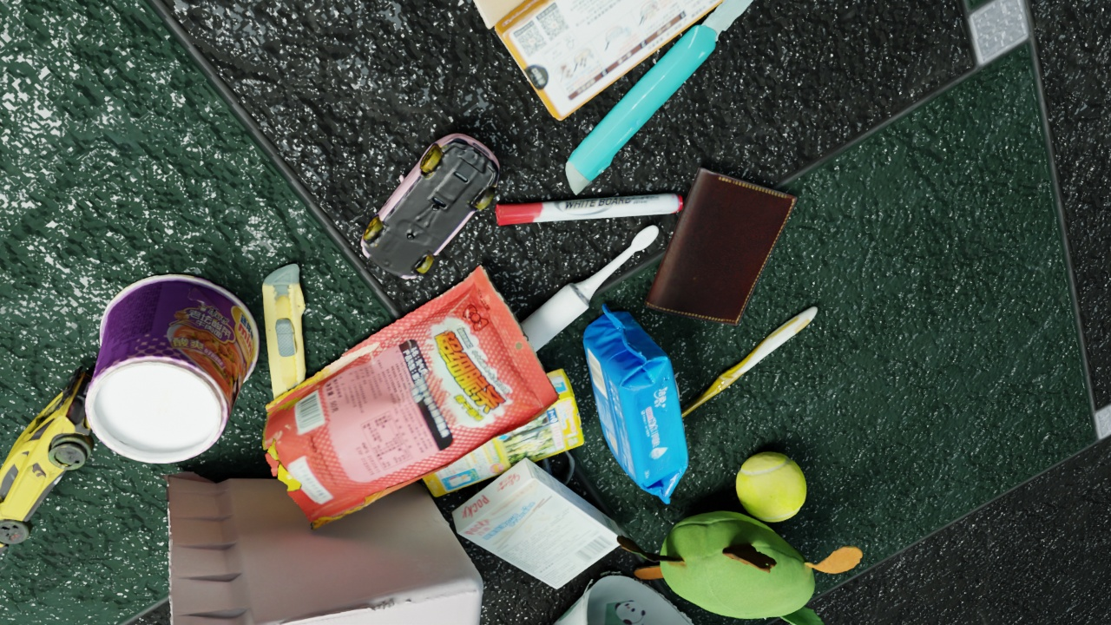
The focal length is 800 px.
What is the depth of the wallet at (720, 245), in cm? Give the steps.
Edge pixels: (747, 181), (693, 317)
Actual size ≈ 12.0 cm
Size in the image = sqrt((747 - 693)^2 + (317 - 181)^2) = 146 px
Distance from the camera = focal length * actual size / size in the image = 800 * 12.0 / 146 = 65.8 cm
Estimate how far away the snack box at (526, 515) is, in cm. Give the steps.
Edge pixels: (484, 488), (591, 565)
Actual size ≈ 12.0 cm
Size in the image = sqrt((591 - 484)^2 + (565 - 488)^2) = 132 px
Distance from the camera = focal length * actual size / size in the image = 800 * 12.0 / 132 = 72.7 cm
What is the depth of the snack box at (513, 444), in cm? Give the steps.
Edge pixels: (422, 479), (580, 423)
Actual size ≈ 13.9 cm
Size in the image = sqrt((580 - 422)^2 + (479 - 423)^2) = 168 px
Distance from the camera = focal length * actual size / size in the image = 800 * 13.9 / 168 = 66.2 cm
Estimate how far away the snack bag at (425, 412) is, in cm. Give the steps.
Edge pixels: (279, 480), (520, 326)
Actual size ≈ 21.4 cm
Size in the image = sqrt((520 - 279)^2 + (480 - 326)^2) = 286 px
Distance from the camera = focal length * actual size / size in the image = 800 * 21.4 / 286 = 59.9 cm
